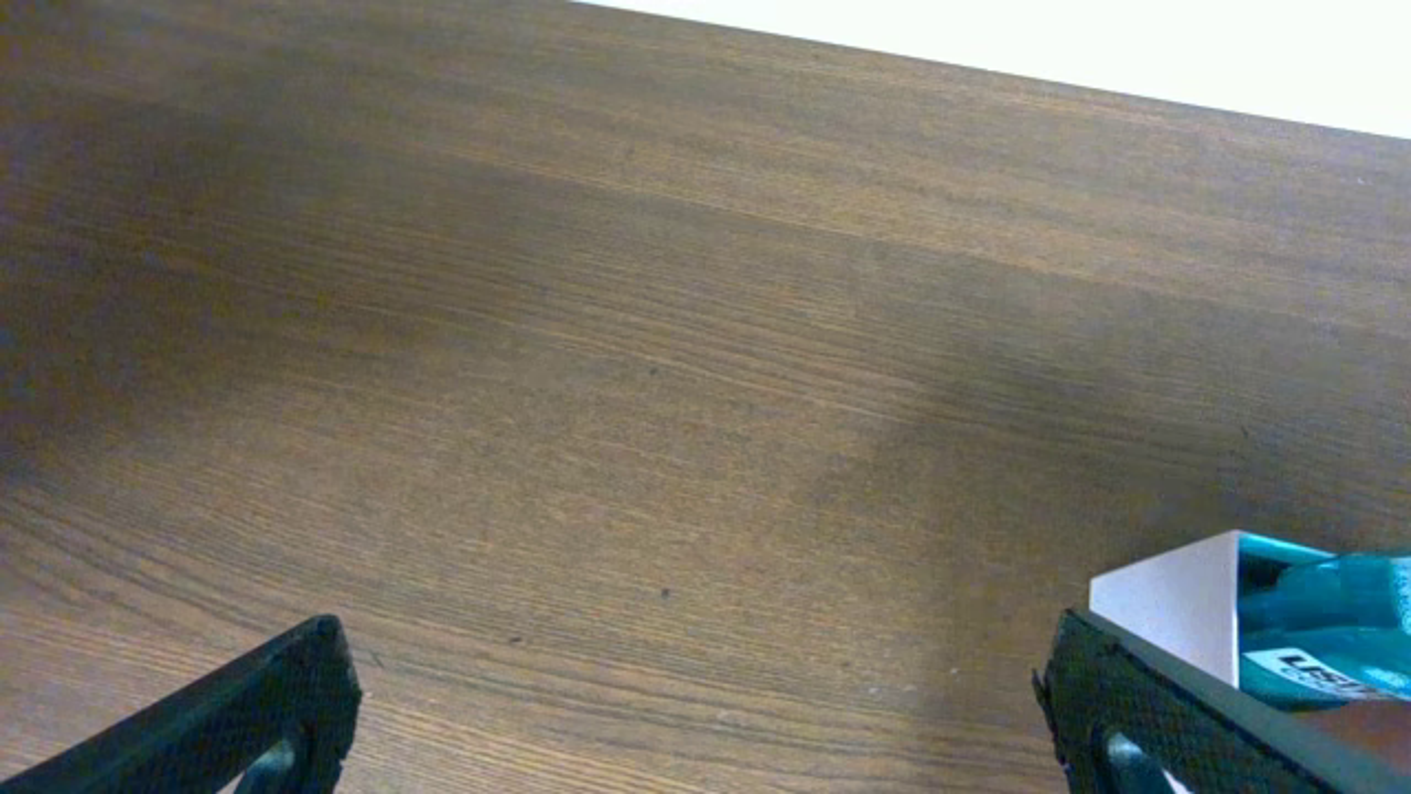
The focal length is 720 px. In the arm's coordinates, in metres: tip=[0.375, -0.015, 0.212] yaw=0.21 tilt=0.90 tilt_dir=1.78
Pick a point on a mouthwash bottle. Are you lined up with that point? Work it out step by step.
Mouthwash bottle: at (1326, 625)
Spot straight below the gripper: (701, 712)
Error right in the picture ≈ 0.182 m
Error up in the picture ≈ 0.020 m
Picture right, in the arm's axes = (cos(yaw), sin(yaw)) = (cos(0.21), sin(0.21)) = (0.978, 0.208)
Picture up, in the arm's axes = (-sin(yaw), cos(yaw)) = (-0.208, 0.978)
Move = error right × picture right + error up × picture up = 0.182 × (0.978, 0.208) + 0.020 × (-0.208, 0.978) = (0.174, 0.057) m
Goal = tip + move = (0.375, -0.015) + (0.174, 0.057) = (0.549, 0.042) m
Distance to move = √(0.174² + 0.057²) = 0.183 m
Lined up (within 0.02 m)? 0.183 ≥ 0.02, so no
